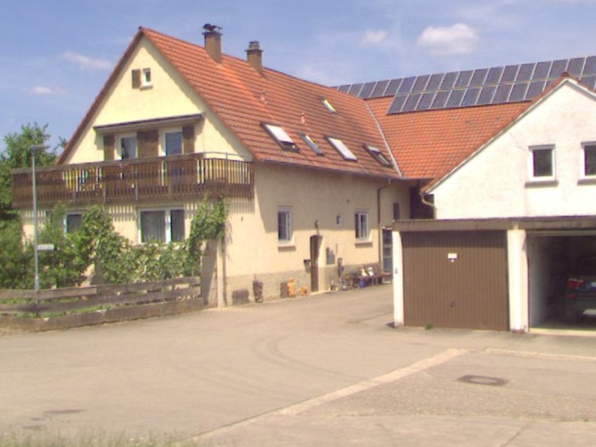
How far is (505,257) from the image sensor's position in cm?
1817

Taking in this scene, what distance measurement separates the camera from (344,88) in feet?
150

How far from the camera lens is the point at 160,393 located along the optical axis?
1096 cm

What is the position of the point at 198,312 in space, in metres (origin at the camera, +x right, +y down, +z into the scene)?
(-2.92, 2.52, 23.08)

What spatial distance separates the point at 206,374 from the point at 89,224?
14.5 m

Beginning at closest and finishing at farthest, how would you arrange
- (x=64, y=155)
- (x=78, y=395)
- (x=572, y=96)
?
(x=78, y=395) < (x=572, y=96) < (x=64, y=155)

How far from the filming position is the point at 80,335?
57.5ft

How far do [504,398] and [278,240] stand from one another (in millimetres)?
17352

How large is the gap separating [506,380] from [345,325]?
340 inches

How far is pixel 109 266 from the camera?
82.8ft

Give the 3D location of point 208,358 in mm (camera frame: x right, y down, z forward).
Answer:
(-1629, 2347, 14268)

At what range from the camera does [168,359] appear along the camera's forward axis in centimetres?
1413

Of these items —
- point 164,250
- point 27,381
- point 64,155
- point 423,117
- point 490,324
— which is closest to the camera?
point 27,381

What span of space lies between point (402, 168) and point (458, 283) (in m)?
18.9

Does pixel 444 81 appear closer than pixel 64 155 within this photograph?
No

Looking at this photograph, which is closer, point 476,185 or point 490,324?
point 490,324

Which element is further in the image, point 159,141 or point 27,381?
point 159,141

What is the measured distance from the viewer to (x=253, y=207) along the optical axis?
1039 inches

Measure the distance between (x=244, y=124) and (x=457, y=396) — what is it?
17973 millimetres

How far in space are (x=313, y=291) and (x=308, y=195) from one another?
3.56 m

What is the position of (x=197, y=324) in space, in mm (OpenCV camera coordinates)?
(-2581, 2498, 20264)

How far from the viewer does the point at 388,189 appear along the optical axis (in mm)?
36132

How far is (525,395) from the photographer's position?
11.3 meters
